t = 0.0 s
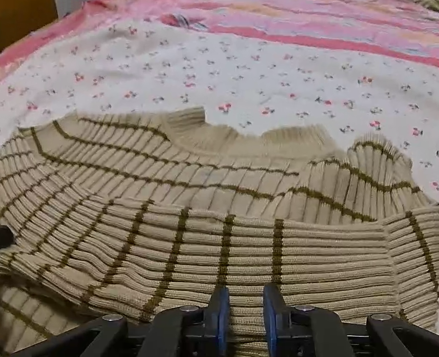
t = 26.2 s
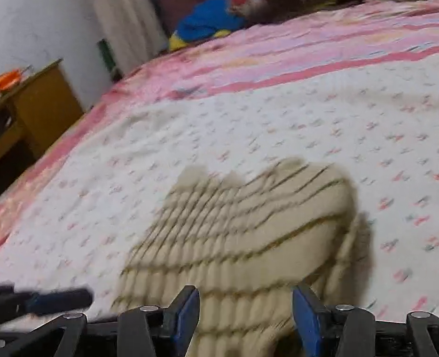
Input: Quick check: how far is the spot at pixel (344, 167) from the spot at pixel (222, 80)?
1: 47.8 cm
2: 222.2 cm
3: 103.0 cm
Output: 1: 47.8 cm
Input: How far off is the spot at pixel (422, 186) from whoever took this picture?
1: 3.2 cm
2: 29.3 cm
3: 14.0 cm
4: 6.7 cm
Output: 2: 29.3 cm
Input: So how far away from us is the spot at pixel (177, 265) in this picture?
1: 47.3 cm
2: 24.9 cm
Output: 2: 24.9 cm
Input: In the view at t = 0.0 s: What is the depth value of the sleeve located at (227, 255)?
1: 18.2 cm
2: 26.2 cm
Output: 1: 18.2 cm
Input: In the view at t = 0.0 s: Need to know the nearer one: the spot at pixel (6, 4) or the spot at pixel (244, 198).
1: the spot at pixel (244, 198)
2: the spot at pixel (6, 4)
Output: 1: the spot at pixel (244, 198)
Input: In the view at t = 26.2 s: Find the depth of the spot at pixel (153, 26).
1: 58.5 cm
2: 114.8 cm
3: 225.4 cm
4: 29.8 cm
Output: 3: 225.4 cm
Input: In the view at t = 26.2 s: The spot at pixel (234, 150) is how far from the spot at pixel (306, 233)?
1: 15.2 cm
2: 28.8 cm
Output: 2: 28.8 cm
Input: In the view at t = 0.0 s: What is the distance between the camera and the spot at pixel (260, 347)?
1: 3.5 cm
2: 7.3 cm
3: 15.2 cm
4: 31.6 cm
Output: 3: 15.2 cm
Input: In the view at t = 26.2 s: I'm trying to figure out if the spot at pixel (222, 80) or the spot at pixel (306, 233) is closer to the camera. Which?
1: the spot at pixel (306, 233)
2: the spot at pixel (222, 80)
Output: 1: the spot at pixel (306, 233)
